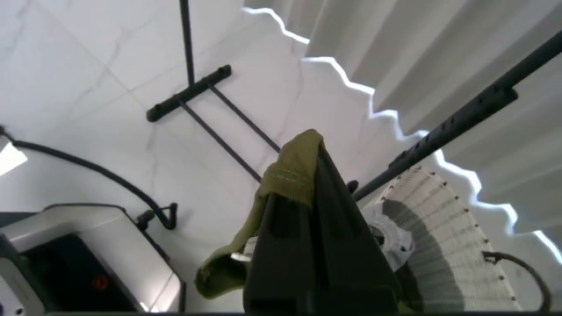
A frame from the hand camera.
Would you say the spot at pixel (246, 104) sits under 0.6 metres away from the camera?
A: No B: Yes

A

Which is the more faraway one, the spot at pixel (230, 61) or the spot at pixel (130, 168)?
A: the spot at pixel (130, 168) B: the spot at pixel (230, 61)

B

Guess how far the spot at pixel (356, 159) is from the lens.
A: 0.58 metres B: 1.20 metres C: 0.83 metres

B

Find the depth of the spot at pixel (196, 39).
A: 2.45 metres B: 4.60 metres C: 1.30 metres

C

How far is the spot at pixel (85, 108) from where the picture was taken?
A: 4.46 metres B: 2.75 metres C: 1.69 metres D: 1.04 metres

D

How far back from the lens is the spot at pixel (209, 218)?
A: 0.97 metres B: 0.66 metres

A

